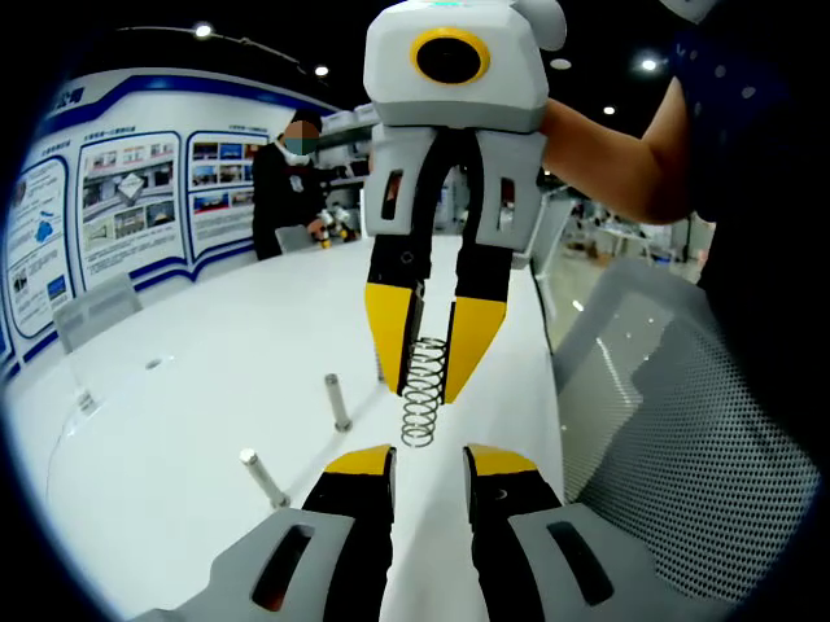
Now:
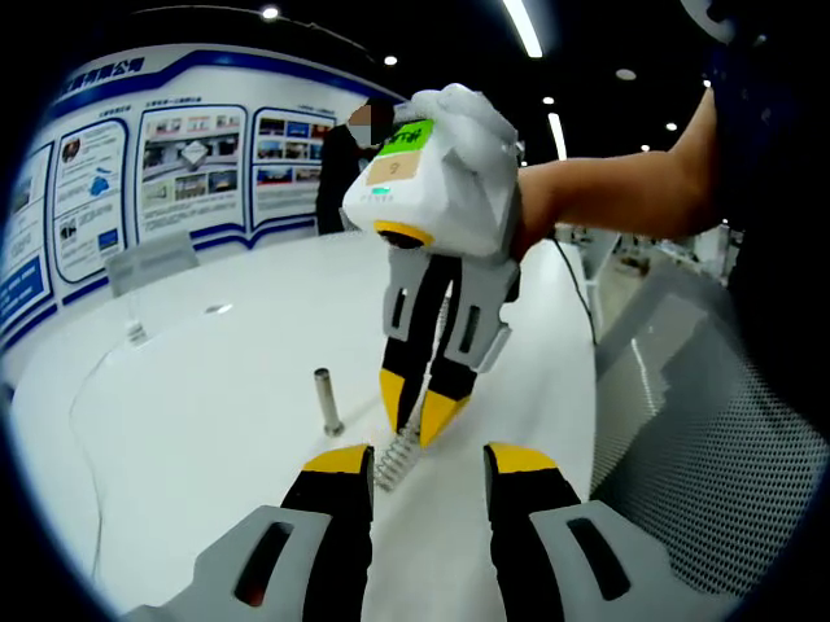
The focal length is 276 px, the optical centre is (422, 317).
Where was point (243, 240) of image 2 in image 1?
[185, 273]
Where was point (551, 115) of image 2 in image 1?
hidden
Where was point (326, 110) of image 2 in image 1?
[258, 128]
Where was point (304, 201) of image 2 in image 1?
[241, 226]
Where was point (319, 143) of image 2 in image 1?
[251, 163]
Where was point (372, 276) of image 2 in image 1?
[307, 307]
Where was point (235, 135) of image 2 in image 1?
[169, 163]
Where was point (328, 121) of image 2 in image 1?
[261, 139]
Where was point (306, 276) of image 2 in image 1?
[241, 314]
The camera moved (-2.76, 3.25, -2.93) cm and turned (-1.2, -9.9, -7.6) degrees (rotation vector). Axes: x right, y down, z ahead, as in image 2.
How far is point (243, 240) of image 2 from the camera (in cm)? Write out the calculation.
Same point in image 1: (185, 273)
Lens distortion: too large to triangulate
Estimated depth ≈ 183.7 cm
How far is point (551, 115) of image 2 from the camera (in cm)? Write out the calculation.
Same point in image 1: hidden, so can't triangulate
Estimated depth ≈ 325.5 cm
